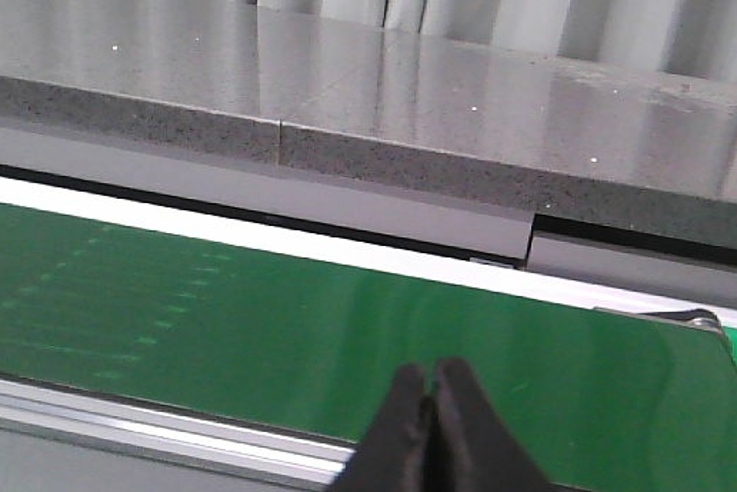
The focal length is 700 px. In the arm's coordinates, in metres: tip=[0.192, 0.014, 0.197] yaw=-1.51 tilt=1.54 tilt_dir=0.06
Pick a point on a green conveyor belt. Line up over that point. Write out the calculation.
Green conveyor belt: pixel (197, 325)
Spot straight below the gripper: below the picture
Offset right in the picture: about -0.108 m
Offset up in the picture: about 0.205 m
Picture right, in the arm's axes = (cos(yaw), sin(yaw)) = (cos(-1.51), sin(-1.51)) = (0.061, -0.998)
Picture up, in the arm's axes = (-sin(yaw), cos(yaw)) = (0.998, 0.061)
Move = offset right * picture right + offset up * picture up = -0.108 * (0.061, -0.998) + 0.205 * (0.998, 0.061) = (0.198, 0.120) m
Goal = tip + move = (0.192, 0.014) + (0.198, 0.120) = (0.390, 0.134) m
Length of the move = sqrt(0.198^2 + 0.120^2) = 0.232 m
Lined up before the move (within 0.02 m)? 0.232 >= 0.02, so no
